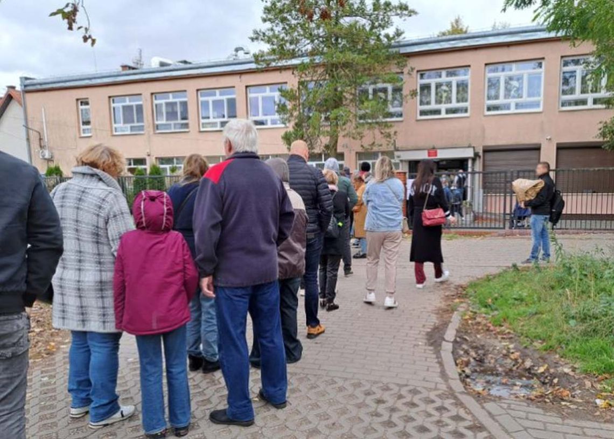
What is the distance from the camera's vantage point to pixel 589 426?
10.9 feet

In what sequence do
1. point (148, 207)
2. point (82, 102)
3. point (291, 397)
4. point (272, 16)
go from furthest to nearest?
1. point (82, 102)
2. point (272, 16)
3. point (291, 397)
4. point (148, 207)

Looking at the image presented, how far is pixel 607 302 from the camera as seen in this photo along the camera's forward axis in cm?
479

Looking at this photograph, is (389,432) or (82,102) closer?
(389,432)

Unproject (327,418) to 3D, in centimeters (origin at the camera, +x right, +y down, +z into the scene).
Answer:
(16, 151, 346)

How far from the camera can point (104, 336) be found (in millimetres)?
3301

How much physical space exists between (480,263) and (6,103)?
32.4 m

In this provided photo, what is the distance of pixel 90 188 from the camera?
3.22m

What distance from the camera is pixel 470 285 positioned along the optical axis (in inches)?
292

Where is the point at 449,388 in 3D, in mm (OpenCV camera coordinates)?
(1241, 1463, 3967)

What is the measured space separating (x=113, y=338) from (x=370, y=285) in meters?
3.87

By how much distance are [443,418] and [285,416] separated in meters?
1.20

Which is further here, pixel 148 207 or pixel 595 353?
pixel 595 353

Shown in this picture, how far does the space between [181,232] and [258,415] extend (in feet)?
5.42

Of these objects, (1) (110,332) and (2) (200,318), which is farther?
(2) (200,318)

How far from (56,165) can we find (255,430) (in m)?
28.0

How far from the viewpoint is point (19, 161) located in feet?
7.17

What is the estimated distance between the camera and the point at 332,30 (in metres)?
17.3

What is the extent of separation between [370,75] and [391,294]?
14185mm

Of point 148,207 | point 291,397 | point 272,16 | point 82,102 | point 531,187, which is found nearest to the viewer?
point 148,207

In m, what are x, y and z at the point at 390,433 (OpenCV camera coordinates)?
(0.60, 1.52, 3.25)

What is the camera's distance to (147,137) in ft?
85.8

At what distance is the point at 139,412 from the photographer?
358 centimetres
